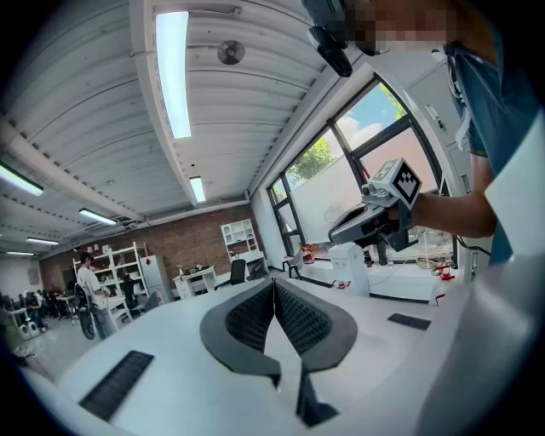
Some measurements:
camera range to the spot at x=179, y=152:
187 centimeters
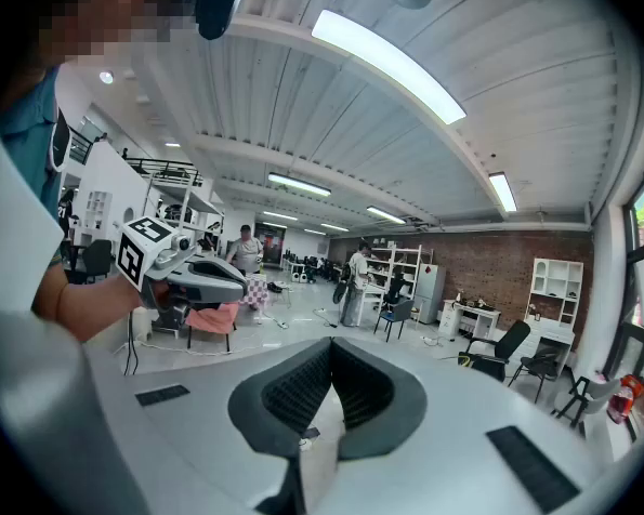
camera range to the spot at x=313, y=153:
266 centimeters
